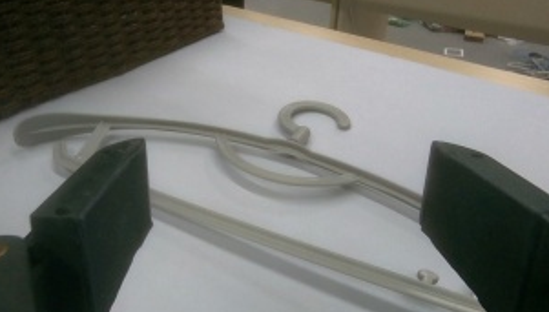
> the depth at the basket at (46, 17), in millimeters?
It's roughly 358 mm from the lens.
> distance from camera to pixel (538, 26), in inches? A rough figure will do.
Pixel (538, 26) sits about 61 in away.
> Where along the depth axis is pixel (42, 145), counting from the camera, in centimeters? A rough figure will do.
I'd say 33 cm.
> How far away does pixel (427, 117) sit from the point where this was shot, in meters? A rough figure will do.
Pixel (427, 117) sits about 0.37 m away.
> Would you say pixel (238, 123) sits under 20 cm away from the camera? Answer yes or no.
No
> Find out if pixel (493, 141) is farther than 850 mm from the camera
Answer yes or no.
No
